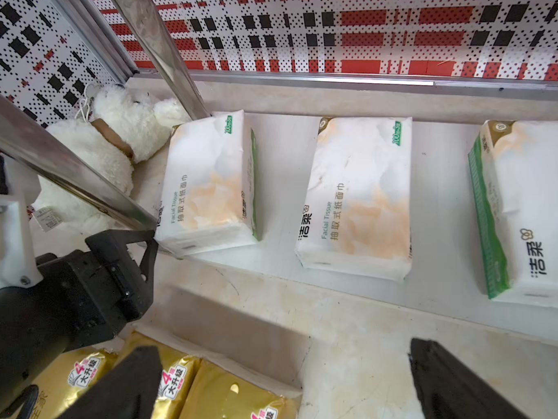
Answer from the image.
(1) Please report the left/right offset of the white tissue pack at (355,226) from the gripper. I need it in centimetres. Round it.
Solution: right 6 centimeters
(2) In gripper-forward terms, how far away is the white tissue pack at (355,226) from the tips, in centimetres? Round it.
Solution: 13 centimeters
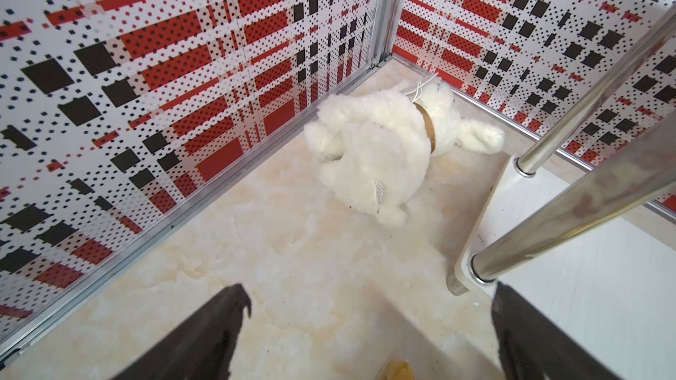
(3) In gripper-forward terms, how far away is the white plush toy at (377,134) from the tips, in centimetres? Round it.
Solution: 19 centimeters
